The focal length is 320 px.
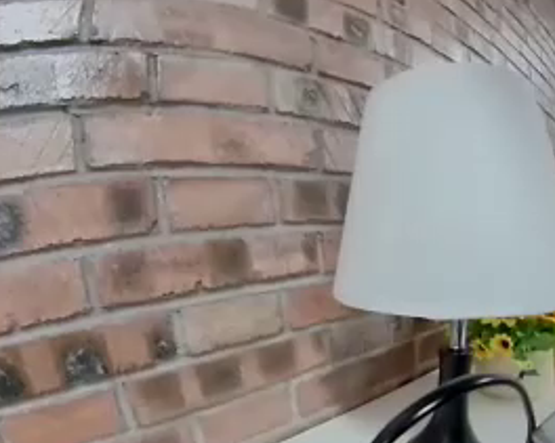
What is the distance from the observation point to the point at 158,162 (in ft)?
0.988

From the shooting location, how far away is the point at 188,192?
12.26 inches

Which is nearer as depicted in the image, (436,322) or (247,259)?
(247,259)

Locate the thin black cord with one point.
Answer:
(387,427)

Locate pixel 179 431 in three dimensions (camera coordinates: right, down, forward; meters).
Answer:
(-0.110, 0.207, 0.275)

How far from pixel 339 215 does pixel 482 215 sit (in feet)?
0.752

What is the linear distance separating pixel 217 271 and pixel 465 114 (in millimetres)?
250

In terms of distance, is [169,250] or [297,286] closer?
[169,250]

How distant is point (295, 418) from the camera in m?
0.336

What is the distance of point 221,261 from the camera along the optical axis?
0.320 metres

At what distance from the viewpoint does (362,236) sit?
8.62 inches

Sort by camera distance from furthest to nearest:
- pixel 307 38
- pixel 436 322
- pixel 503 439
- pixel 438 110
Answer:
pixel 436 322 > pixel 307 38 > pixel 503 439 > pixel 438 110

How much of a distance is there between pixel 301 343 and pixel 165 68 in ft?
1.063

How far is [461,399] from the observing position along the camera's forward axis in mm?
235

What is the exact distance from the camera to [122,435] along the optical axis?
0.250 m

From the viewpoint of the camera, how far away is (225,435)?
0.969 feet

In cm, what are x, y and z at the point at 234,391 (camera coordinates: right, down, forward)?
(-5.2, 17.9, 30.7)

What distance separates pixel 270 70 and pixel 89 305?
298 millimetres
